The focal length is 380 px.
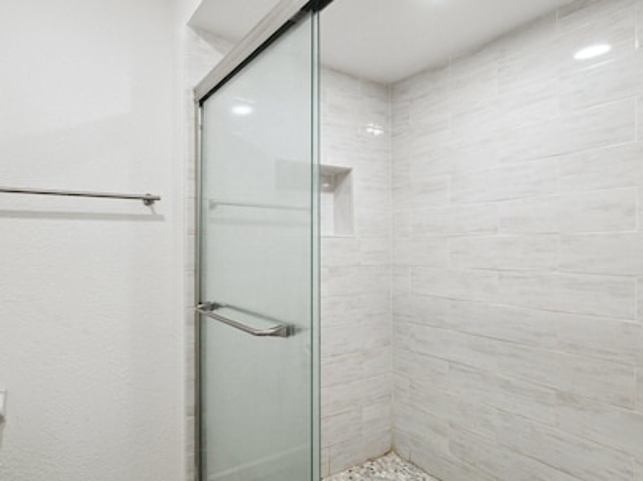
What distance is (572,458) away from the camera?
1.63m

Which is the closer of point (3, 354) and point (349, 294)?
point (3, 354)

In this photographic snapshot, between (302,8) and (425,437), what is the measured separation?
6.80 feet

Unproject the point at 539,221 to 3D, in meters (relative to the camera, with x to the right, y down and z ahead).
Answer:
(0.87, -0.07, 1.77)

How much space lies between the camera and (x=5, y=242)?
1.21 meters

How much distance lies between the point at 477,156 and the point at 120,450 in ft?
6.76

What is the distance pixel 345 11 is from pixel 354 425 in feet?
6.65

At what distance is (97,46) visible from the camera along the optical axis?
1.43 meters

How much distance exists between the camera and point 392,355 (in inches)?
90.6

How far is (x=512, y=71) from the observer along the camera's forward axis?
1876mm

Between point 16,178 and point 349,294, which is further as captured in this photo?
point 349,294

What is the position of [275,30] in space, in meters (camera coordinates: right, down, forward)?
(-0.14, -0.57, 1.05)

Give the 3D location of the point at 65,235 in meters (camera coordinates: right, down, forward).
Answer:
(-1.00, -0.02, 1.33)

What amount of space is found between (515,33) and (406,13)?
51cm

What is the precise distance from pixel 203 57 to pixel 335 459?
2.05 m

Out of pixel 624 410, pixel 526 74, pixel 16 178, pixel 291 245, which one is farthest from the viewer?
pixel 526 74

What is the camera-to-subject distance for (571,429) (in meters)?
1.64

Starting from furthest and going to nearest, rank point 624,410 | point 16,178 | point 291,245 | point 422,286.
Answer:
1. point 422,286
2. point 624,410
3. point 16,178
4. point 291,245

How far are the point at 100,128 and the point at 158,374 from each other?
1.06 meters

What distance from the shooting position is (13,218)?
1.23m

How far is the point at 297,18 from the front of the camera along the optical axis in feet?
3.33

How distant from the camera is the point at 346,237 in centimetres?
213

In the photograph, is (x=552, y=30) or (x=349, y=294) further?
(x=349, y=294)
